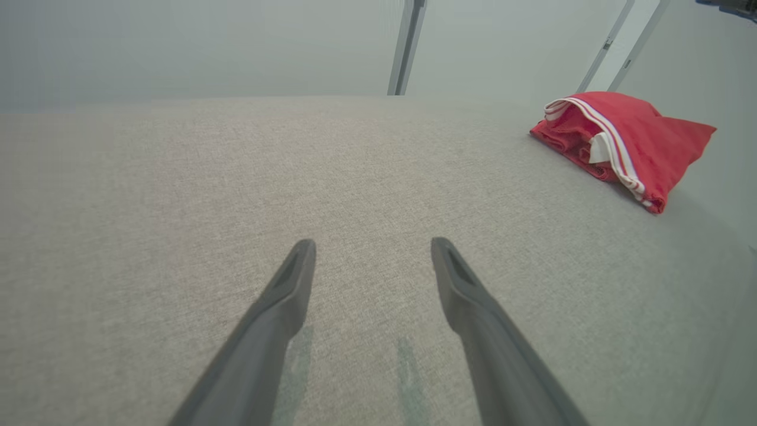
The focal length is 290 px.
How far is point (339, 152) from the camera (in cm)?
25.1
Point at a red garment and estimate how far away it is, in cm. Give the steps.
Pixel: (621, 142)
Opposite edges: (566, 96), (685, 171)
Size in the image = √((685 − 566)² + (171 − 96)²) = 141 px
Actual size ≈ 15.4 cm
Depth = focal length × actual size ÷ size in the image = 290 × 15.4 ÷ 141 = 31.7 cm
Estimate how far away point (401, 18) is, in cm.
66.6
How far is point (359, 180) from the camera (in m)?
0.225
